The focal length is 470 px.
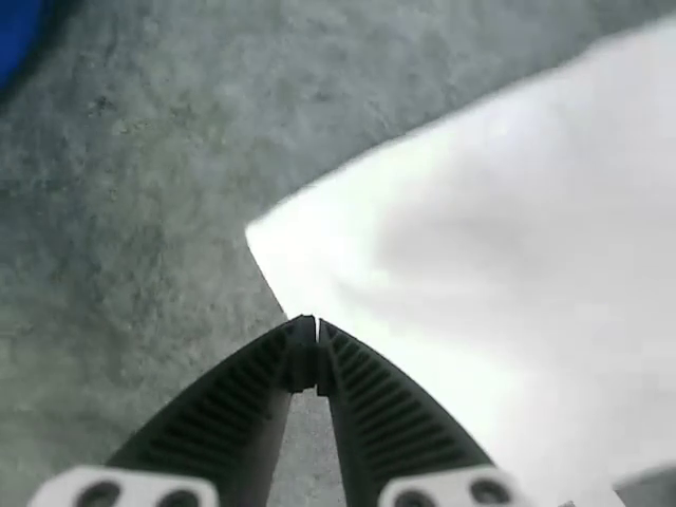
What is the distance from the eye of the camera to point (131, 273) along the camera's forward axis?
7.25 inches

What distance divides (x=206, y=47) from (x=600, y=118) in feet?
0.462

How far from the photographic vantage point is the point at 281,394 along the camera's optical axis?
0.351ft

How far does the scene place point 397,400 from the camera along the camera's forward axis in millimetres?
99

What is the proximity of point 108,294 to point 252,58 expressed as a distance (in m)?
0.105

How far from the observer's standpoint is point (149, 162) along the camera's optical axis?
177 mm

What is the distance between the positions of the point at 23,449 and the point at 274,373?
162 mm

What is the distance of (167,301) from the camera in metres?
0.186

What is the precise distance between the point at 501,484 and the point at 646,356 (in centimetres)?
14.1

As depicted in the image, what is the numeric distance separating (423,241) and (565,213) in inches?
2.06

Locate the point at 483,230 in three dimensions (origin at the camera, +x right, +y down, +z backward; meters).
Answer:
(0.050, -0.009, -0.177)

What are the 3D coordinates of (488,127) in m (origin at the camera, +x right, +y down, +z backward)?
(0.050, -0.045, -0.170)

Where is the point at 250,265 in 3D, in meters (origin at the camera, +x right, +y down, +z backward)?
(-0.037, 0.004, -0.182)

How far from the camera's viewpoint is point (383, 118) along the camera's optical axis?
0.171m

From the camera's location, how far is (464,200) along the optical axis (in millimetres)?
175

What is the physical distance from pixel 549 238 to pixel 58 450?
216 millimetres

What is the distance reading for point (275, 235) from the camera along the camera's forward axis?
7.08 inches

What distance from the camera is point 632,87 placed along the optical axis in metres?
0.166

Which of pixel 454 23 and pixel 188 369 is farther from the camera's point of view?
pixel 188 369
